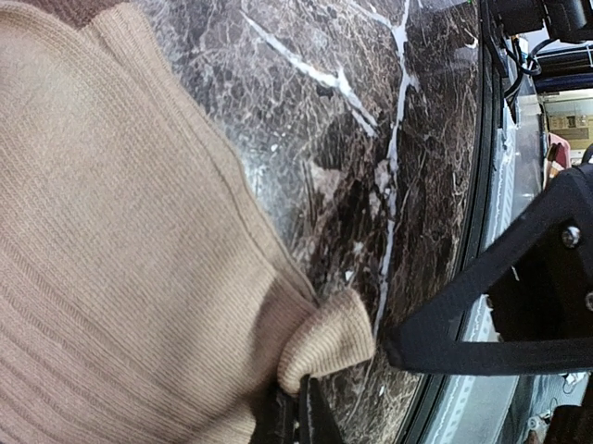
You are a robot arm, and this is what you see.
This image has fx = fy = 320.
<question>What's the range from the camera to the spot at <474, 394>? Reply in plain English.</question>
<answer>The range from the camera to the spot at <474, 394> is 24 centimeters.</answer>
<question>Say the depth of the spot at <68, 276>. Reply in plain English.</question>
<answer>The camera sees the spot at <68, 276> at a depth of 5 centimeters.</answer>
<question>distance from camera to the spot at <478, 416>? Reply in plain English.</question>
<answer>Relative to the camera, the spot at <478, 416> sits at a depth of 27 centimeters.</answer>
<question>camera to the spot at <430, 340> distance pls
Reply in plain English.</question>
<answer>The range from the camera to the spot at <430, 340> is 9 centimeters.</answer>
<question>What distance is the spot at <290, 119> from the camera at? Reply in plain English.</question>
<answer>The estimated depth of the spot at <290, 119> from the camera is 10 centimeters.</answer>
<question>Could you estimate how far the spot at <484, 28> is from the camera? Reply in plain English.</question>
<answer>The spot at <484, 28> is at a depth of 26 centimeters.</answer>
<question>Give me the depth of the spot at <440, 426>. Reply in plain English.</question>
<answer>The spot at <440, 426> lies at roughly 19 centimeters from the camera.</answer>
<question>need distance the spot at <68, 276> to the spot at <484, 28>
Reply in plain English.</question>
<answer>The real-world distance between the spot at <68, 276> and the spot at <484, 28> is approximately 41 centimeters.</answer>
